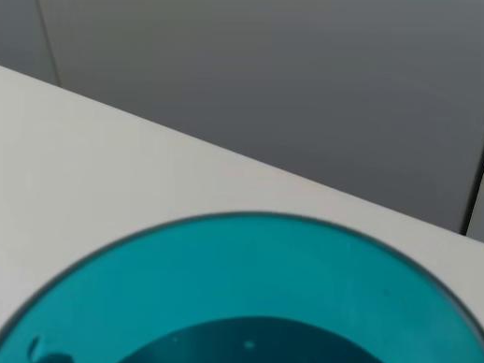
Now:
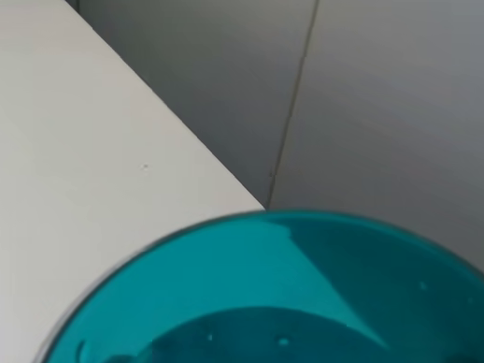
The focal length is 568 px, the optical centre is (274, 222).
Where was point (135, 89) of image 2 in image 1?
out of view
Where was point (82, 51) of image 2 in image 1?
out of view
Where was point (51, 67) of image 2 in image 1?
out of view
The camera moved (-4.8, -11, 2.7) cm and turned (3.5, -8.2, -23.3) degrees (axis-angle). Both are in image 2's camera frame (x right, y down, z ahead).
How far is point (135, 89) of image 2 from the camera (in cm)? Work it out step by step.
In image 1: out of view, so can't triangulate
Depth ≈ 39.9 cm
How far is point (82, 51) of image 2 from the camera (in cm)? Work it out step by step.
In image 1: out of view, so can't triangulate
Depth ≈ 42.0 cm
